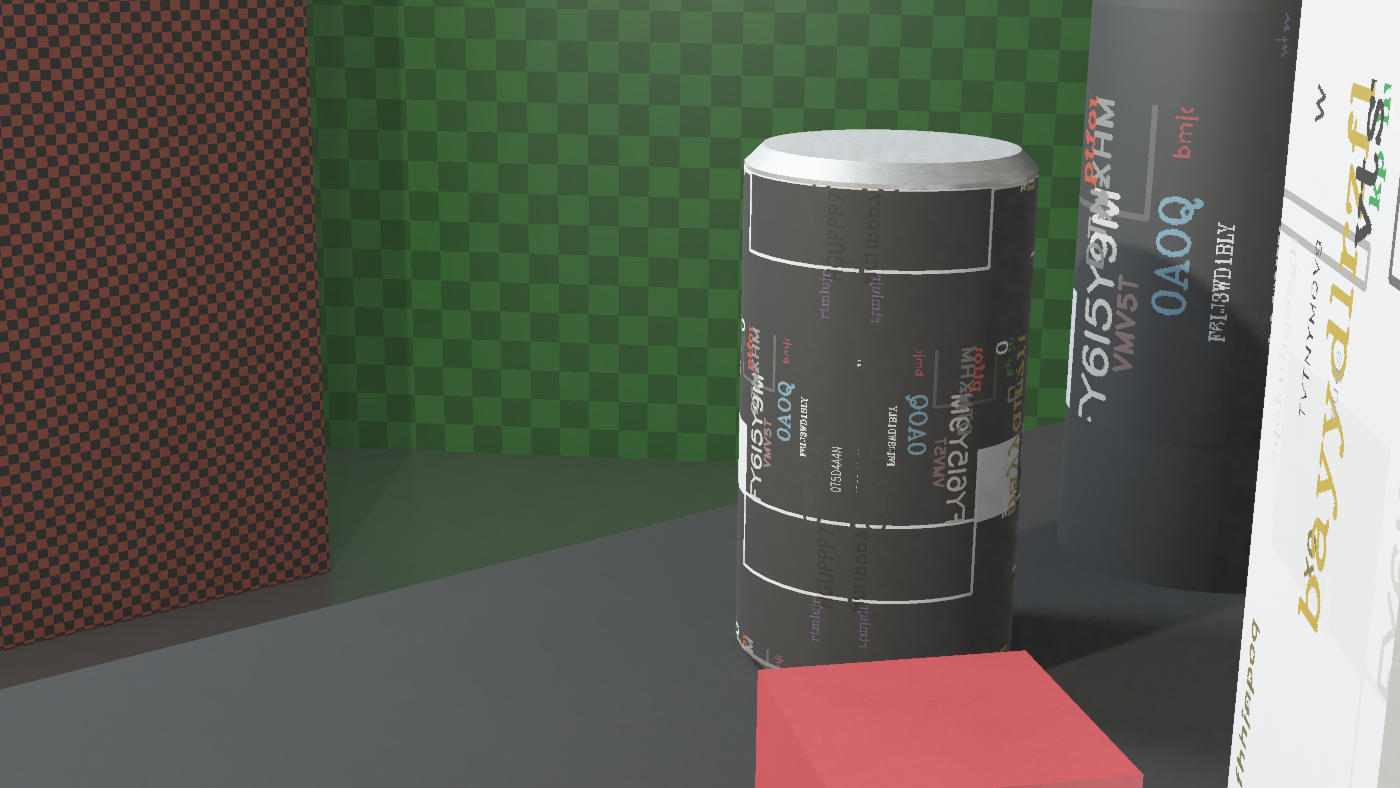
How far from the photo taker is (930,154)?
0.40 m

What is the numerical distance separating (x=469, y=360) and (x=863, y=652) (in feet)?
10.98

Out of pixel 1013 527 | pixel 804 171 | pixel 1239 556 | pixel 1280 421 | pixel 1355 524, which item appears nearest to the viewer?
pixel 1355 524

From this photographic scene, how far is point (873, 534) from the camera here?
1.327 ft

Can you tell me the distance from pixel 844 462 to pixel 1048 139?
3202mm

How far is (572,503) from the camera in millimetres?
3458

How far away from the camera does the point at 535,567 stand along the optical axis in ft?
1.64

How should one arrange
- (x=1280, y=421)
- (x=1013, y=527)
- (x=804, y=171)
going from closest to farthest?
(x=1280, y=421) < (x=804, y=171) < (x=1013, y=527)

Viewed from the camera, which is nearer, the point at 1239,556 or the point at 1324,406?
the point at 1324,406

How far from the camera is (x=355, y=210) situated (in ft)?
12.01

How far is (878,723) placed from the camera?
294 millimetres

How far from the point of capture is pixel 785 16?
3487mm

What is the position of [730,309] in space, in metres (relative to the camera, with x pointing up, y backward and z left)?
(0.167, -3.643, -0.060)

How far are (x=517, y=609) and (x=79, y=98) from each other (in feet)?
7.84

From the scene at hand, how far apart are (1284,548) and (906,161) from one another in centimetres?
15.0

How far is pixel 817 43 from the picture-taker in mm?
3494

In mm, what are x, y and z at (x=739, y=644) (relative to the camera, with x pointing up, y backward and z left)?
(-61, -449, -10)

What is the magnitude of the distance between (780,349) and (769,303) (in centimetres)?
1.0

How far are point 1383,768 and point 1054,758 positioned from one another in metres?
0.07

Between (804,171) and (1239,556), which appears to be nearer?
(804,171)

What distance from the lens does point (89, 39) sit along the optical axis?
2.64 metres

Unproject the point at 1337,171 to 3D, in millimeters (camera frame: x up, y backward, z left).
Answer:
(29, -242, -84)
